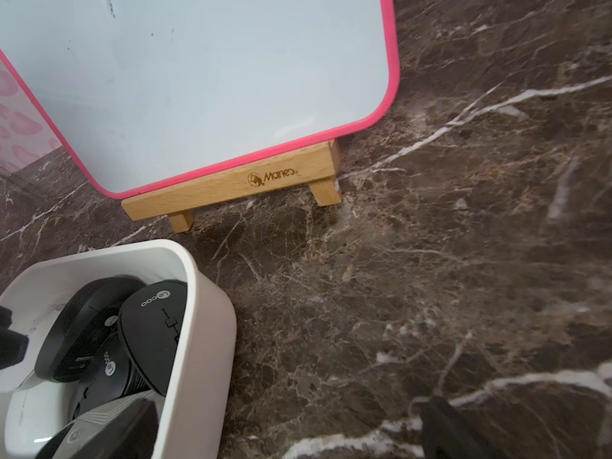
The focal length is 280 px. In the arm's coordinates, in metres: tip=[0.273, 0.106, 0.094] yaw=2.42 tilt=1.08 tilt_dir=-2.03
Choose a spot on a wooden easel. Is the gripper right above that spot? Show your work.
Wooden easel: at (307, 164)
Spot straight below the gripper: (349, 427)
Gap right in the image ≈ 0.005 m, ignoring height (the point only appears left of the landing spot because of the viewpoint)
Gap up in the image ≈ 0.134 m
Image right, in the arm's axes = (cos(yaw), sin(yaw)) = (cos(2.42), sin(2.42)) = (-0.751, 0.661)
Image up, in the arm's axes = (-sin(yaw), cos(yaw)) = (-0.661, -0.751)
Move = gap right * image right + gap up * image up = 0.005 * (-0.751, 0.661) + 0.134 * (-0.661, -0.751) = (-0.092, -0.097) m
Goal = tip + move = (0.273, 0.106) + (-0.092, -0.097) = (0.181, 0.009) m
Distance to move = sqrt((-0.092)^2 + (-0.097)^2) = 0.134 m
Lined up (within 0.02 m)? 0.134 >= 0.02, so no
